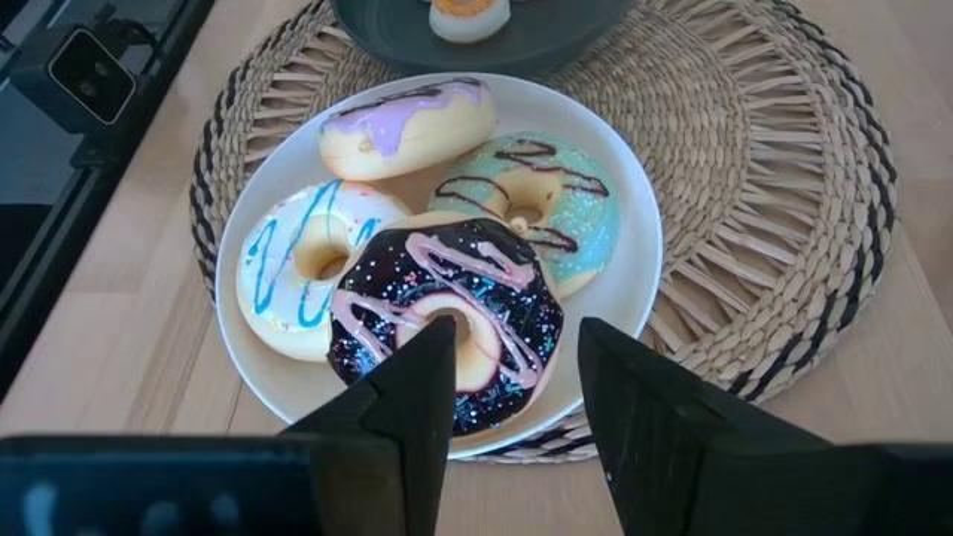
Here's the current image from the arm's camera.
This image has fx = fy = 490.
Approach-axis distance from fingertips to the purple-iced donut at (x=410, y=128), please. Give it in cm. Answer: Around 11.2 centimeters.
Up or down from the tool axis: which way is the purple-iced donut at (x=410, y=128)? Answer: Up.
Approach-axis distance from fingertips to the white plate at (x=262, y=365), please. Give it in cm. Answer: Around 6.6 centimeters.
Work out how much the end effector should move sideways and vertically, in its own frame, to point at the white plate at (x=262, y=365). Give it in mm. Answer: Left 92 millimeters, down 45 millimeters.
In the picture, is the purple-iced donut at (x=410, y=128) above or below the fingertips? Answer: Above.
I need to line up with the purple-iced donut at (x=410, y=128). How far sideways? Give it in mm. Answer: Left 37 millimeters.
